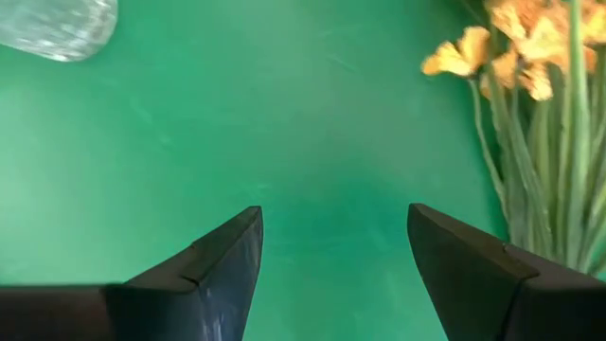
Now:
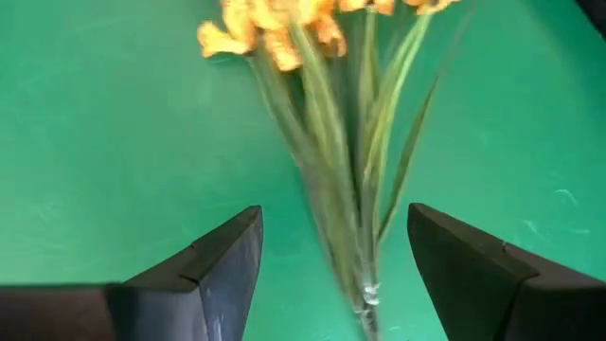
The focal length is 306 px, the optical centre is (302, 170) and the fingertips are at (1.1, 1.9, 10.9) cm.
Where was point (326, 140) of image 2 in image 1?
[552, 172]
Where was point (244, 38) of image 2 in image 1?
[474, 62]
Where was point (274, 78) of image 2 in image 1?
[501, 103]
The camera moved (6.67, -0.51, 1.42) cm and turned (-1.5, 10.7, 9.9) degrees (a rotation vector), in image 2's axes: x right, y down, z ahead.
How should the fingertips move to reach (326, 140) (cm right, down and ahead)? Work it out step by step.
Match in image 1: (552, 172)
Lens distortion: small
Corrected for the turn = (552, 172) rotated by (1.5, -10.7, -9.9) degrees = (466, 131)
Parallax in x = 466 - 326 = 140 px
Pixels from centre = 466 - 302 = 164 px
Depth = (focal length * move right - pixels from centre * move ahead) / parallax = (306 * 6.67 - 164 * 1.42) / 140 = (2041.02 - 232.88) / 140 = 1808.14 / 140 = 12.9 cm
Right of the camera = (x - centre x) * depth / focal length = (326 - 302) * 12.9 / 306 = 1.0 cm
Down from the camera = (y - centre y) * depth / focal length = (140 - 170) * 12.9 / 306 = -1.3 cm
From the fingertips = (right, down, depth) - fingertips = (1.0, -1.3, 12.9) - (1.1, 1.9, 10.9) = (-0.1, -3.2, 2.0) cm
Would closing now pinch that exact spot? no
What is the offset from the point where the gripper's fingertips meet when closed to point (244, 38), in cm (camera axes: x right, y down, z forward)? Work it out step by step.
Match in image 1: (474, 62)
Lens distortion: small
Corrected for the turn = (474, 62) rotated by (1.5, -10.7, -9.9) degrees = (387, 40)
Parallax in x = 387 - 244 = 143 px
Pixels from centre = 387 - 302 = 85 px
Depth = (focal length * move right - pixels from centre * move ahead) / parallax = (306 * 6.67 - 85 * 1.42) / 143 = (2041.02 - 120.7) / 143 = 1920.32 / 143 = 13.4 cm
Right of the camera = (x - centre x) * depth / focal length = (244 - 302) * 13.4 / 306 = -2.5 cm
Down from the camera = (y - centre y) * depth / focal length = (38 - 170) * 13.4 / 306 = -5.8 cm
From the fingertips = (right, down, depth) - fingertips = (-2.5, -5.8, 13.4) - (1.1, 1.9, 10.9) = (-3.6, -7.7, 2.5) cm
Would closing now pinch that exact spot? no
